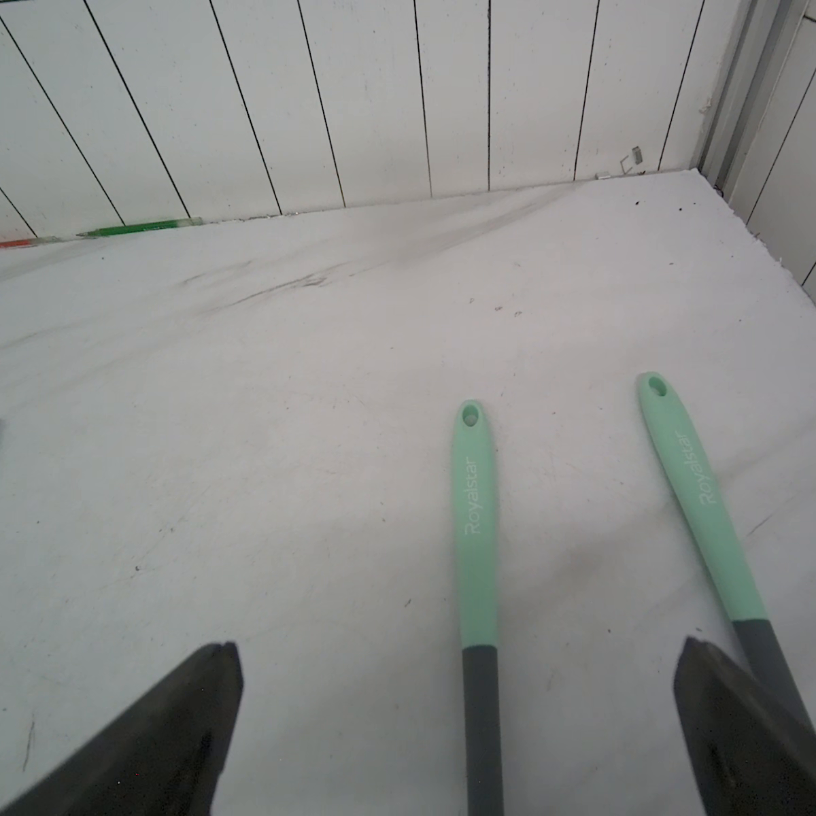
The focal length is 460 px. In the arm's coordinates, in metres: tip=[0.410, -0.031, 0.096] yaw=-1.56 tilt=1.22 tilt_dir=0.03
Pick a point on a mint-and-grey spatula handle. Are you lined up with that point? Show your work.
Mint-and-grey spatula handle: pixel (474, 538)
Going straight down, the gripper lands at: (467, 737)
Gap right in the picture ≈ 0.003 m
Gap up in the picture ≈ 0.063 m
Picture right, in the arm's axes = (cos(yaw), sin(yaw)) = (cos(-1.56), sin(-1.56)) = (0.011, -1.000)
Picture up, in the arm's axes = (-sin(yaw), cos(yaw)) = (1.000, 0.011)
Move = gap right × picture right + gap up × picture up = 0.003 × (0.011, -1.000) + 0.063 × (1.000, 0.011) = (0.063, -0.002) m
Goal = tip + move = (0.410, -0.031) + (0.063, -0.002) = (0.473, -0.033) m
Distance to move = √(0.063² + (-0.002)²) = 0.063 m
Lined up (within 0.02 m)? 0.063 ≥ 0.02, so no
